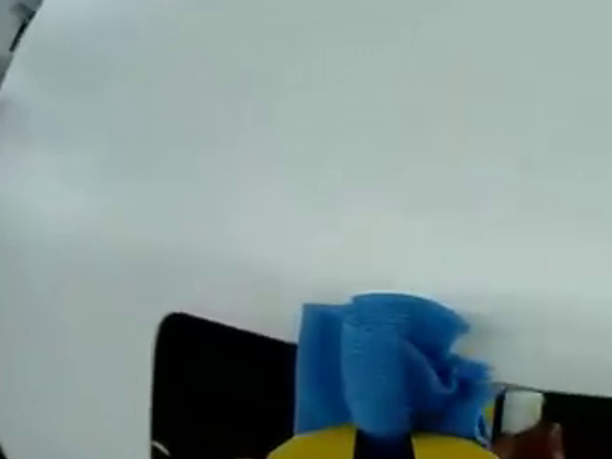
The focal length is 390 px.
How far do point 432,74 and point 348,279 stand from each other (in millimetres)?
92

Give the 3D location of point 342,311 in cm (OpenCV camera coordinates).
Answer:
(1.1, 2.4, 11.3)

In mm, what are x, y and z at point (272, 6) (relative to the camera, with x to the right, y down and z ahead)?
(-23, -128, 197)

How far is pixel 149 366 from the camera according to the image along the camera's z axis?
0.600 feet

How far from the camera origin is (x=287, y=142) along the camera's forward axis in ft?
0.558

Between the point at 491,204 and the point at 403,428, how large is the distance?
0.084 m

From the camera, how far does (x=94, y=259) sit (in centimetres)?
21.9

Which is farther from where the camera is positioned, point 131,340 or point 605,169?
point 131,340

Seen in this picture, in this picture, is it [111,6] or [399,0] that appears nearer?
[399,0]

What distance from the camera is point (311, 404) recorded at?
0.367ft

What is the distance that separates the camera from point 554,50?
12.6 centimetres

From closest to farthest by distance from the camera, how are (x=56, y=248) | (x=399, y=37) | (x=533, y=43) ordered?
(x=533, y=43) < (x=399, y=37) < (x=56, y=248)

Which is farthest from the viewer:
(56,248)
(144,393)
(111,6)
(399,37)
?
(111,6)

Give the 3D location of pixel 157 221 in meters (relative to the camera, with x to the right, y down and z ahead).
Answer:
(-0.080, -0.005, 0.197)

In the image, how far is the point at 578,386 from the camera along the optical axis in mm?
101

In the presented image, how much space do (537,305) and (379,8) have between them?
0.153m

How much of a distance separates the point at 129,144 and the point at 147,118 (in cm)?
2.0

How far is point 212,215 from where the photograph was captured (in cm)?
18.0

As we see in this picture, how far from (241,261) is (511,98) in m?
0.132

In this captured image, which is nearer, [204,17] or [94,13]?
[204,17]

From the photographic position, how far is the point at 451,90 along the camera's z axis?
0.468 feet

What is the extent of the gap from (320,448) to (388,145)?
0.113m

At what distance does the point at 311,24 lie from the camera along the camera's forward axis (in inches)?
7.13
